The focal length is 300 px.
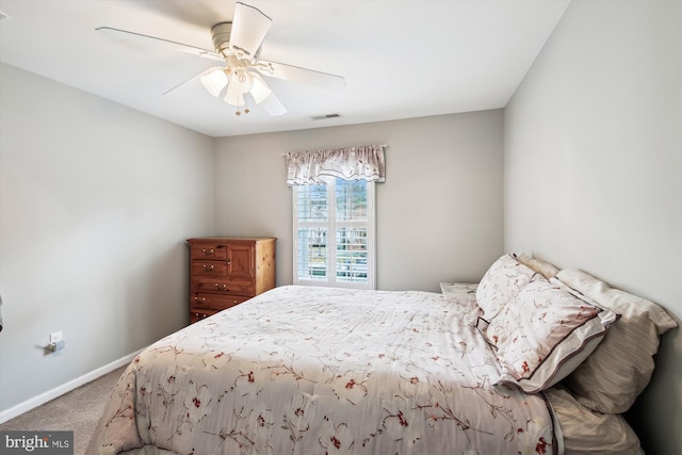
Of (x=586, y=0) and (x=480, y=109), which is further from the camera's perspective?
(x=480, y=109)

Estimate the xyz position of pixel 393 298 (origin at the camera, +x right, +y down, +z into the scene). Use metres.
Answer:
(0.42, 0.56, 2.39)

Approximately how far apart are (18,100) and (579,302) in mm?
3551

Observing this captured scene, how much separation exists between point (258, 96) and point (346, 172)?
1.58 metres

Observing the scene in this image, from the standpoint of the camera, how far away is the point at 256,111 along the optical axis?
3.12 meters

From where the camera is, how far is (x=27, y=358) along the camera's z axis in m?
2.23

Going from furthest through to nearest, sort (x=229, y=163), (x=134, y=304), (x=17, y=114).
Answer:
1. (x=229, y=163)
2. (x=134, y=304)
3. (x=17, y=114)

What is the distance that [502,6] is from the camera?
161cm

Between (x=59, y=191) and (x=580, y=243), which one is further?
(x=59, y=191)

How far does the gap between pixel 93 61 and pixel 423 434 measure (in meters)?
2.95

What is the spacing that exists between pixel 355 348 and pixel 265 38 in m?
1.87

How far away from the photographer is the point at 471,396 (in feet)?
3.62

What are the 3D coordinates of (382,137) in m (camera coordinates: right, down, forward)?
(0.47, -1.02, 3.45)

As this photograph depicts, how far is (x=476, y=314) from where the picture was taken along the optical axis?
6.23 ft

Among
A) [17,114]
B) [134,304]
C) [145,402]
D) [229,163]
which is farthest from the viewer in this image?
[229,163]

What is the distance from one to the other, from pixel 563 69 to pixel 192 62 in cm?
233

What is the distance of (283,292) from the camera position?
2607mm

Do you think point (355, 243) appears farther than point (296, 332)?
Yes

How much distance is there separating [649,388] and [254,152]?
3.92 m

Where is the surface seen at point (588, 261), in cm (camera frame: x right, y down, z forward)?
(118, 16, 144)

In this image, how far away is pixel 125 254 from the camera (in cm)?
294

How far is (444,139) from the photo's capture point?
3256 mm

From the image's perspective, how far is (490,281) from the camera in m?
1.97
